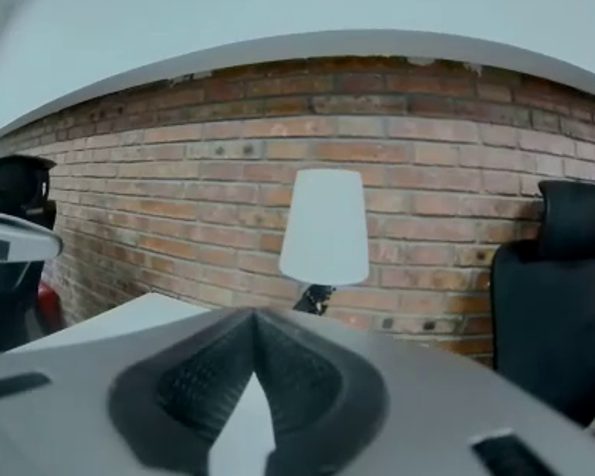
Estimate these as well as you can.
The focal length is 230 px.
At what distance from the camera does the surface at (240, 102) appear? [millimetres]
Maybe 547 mm.
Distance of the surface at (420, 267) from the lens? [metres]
It's about 0.554 m away.
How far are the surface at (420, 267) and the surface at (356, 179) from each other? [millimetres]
Close to 324 mm.
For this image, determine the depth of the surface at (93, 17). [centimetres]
It's about 41.5 cm away.
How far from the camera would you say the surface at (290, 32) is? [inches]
About 14.7 in.
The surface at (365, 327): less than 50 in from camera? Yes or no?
Yes.
